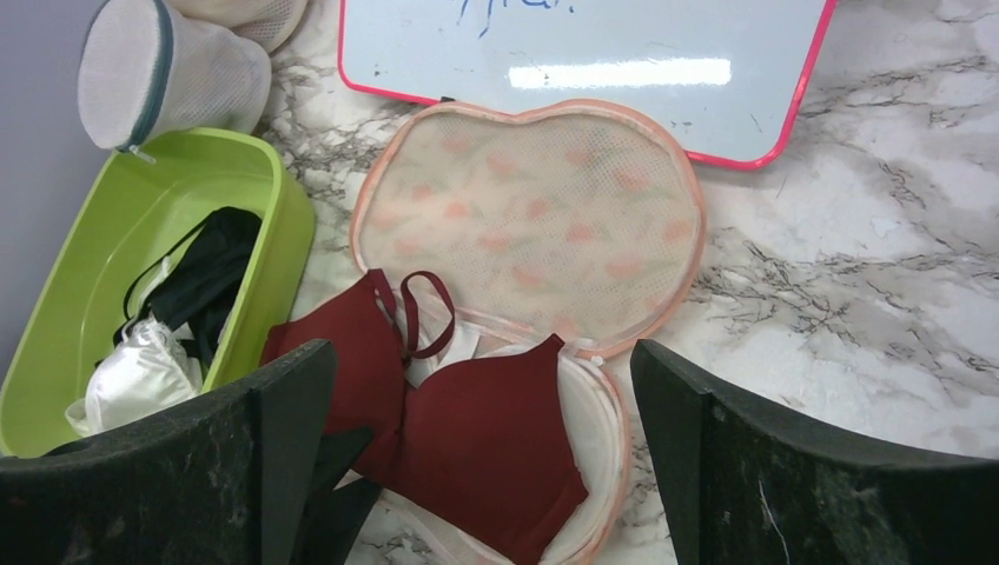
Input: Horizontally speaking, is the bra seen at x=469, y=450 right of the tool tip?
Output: No.
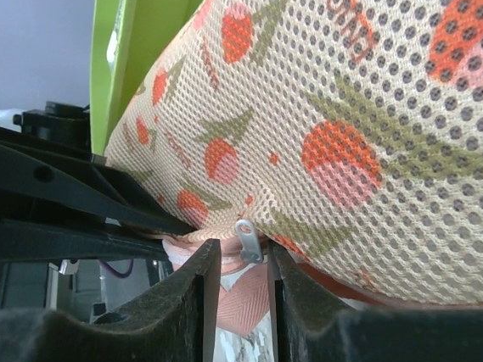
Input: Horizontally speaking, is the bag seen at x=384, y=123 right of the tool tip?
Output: Yes.
